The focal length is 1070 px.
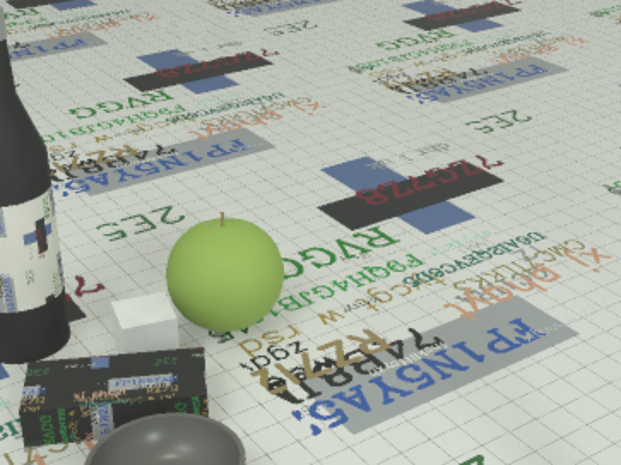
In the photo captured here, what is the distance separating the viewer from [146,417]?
0.62 m

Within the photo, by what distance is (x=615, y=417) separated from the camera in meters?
0.66

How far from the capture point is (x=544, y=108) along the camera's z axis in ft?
3.67

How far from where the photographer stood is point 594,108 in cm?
111.6

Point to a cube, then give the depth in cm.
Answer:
(144, 323), 69.2 cm

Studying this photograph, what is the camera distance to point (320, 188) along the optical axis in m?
0.95

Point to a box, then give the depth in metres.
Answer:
[108,394], 0.642 metres

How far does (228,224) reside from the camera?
728mm

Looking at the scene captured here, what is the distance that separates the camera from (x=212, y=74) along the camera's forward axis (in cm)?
122.5
